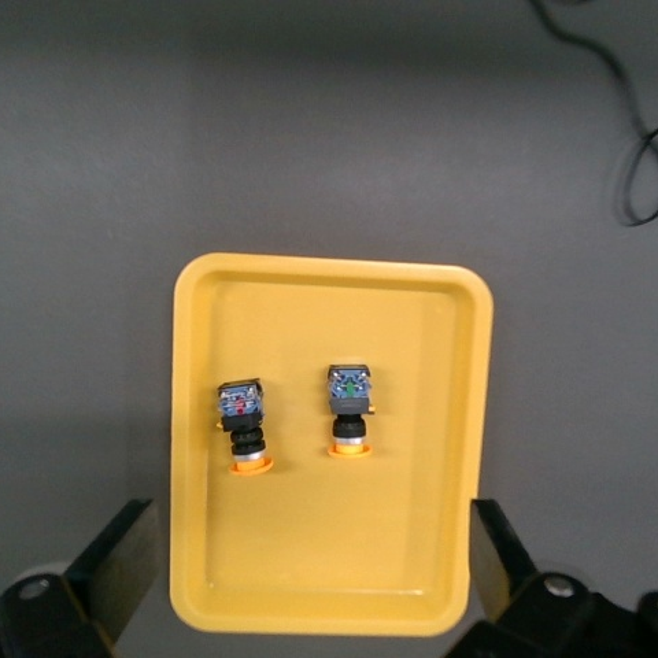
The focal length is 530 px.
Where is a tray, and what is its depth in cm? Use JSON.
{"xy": [348, 329], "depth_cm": 47.3}
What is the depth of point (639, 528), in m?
0.505
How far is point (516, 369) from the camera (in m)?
0.484
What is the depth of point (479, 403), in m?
0.458
